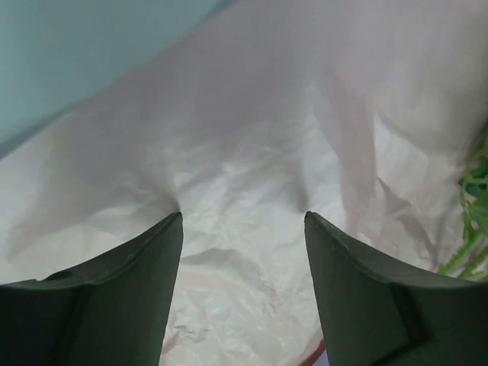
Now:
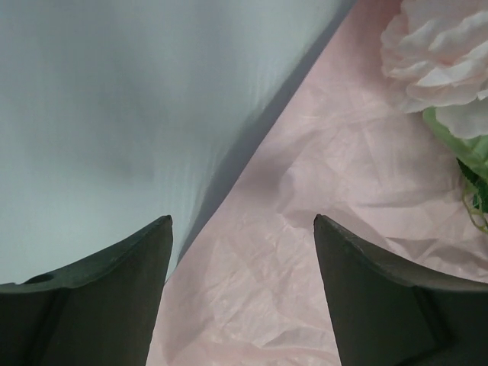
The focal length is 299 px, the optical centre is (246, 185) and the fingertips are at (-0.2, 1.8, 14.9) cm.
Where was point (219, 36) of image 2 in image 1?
out of view
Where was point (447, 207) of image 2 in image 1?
[446, 168]
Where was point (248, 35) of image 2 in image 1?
out of view
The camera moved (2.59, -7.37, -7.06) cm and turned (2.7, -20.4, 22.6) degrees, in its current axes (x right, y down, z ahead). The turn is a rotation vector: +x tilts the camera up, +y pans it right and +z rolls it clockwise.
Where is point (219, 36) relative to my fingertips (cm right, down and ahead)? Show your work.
Same point in image 1: out of view, so can't triangulate
Depth by eye ≈ 13.6 cm
Right of the camera = (x - centre x) * depth / focal length = (219 - 246) * 13.6 / 299 = -1.2 cm
Down from the camera = (y - centre y) * depth / focal length = (36 - 185) * 13.6 / 299 = -6.8 cm
Offset = (right, down, depth) - fingertips = (-1.2, -6.8, 13.6) - (-0.2, 1.8, 14.9) = (-1.0, -8.6, -1.3) cm
Between the fingers? no
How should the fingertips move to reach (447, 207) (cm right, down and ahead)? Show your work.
Same point in image 1: (446, 168)
Lens distortion: small
Corrected for the turn = (446, 168) rotated by (-2.7, 20.4, -22.6) degrees = (620, 47)
Disparity in x = 620 - 447 = 173 px
Pixels from centre = 620 - 246 = 374 px
Depth = (focal length * move right - pixels from centre * move ahead) / disparity = (299 * 2.59 - 374 * (-7.06)) / 173 = (774.41 - (-2640.44)) / 173 = 3414.85 / 173 = 19.7 cm
Right of the camera ≈ 13.4 cm
Down from the camera ≈ 1.4 cm
Offset = (right, down, depth) - fingertips = (13.4, 1.4, 19.7) - (-0.2, 1.8, 14.9) = (13.6, -0.4, 4.8) cm
Between the fingers? no
